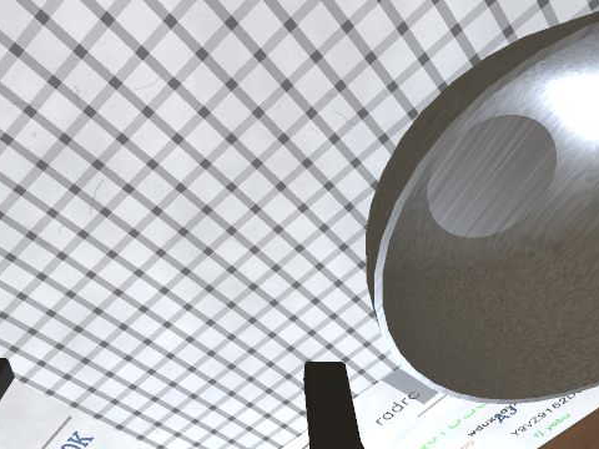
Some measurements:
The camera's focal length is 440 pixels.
Operator: How far away does the spot at (537, 183) sit from the point where this was shot? Tell me briefly.
Robot: That's 24.1cm.
Operator: Would you say the spot at (171, 363) or the spot at (411, 112) is farther from the camera? Tell me briefly.
Robot: That would be the spot at (171, 363).
Operator: distance camera the bowl at (530, 217)
Tell me briefly.
Robot: Depth: 25.0cm.
Operator: Which object has the greater depth, the spot at (110, 0) or the spot at (224, 215)? Tell me briefly.
Robot: The spot at (224, 215) is more distant.
Operator: Is the spot at (90, 136) more distant from the camera than 40cm?
Robot: no
